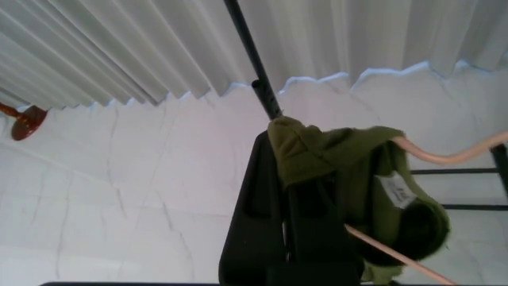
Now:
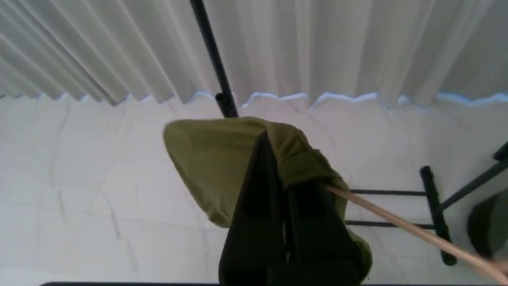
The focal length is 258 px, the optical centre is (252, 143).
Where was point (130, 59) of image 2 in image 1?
[166, 58]
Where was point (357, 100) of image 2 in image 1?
[405, 72]
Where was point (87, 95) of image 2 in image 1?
[132, 98]
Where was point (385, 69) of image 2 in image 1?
[437, 33]
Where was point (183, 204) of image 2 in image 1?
[229, 195]
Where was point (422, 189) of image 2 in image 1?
[492, 165]
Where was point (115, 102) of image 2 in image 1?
[157, 102]
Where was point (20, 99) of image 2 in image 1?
[77, 109]
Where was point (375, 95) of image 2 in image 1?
[426, 65]
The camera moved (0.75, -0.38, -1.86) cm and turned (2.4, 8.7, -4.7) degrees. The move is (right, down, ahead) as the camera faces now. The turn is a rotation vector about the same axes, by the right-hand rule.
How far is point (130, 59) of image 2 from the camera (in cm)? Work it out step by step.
Same point in image 1: (166, 58)
Lens distortion: small
Corrected for the turn = (166, 58) rotated by (-2.4, -8.7, 4.7) degrees = (129, 56)
Shift in y = 56 - 59 = -3 px, too small to triangulate
Depth by eye: about 140.5 cm
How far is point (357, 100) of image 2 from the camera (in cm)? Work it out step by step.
Same point in image 1: (405, 72)
Lens distortion: small
Corrected for the turn = (405, 72) rotated by (-2.4, -8.7, 4.7) degrees = (359, 98)
Shift in x = 359 - 357 = 2 px, too small to triangulate
Depth by eye: about 145.2 cm
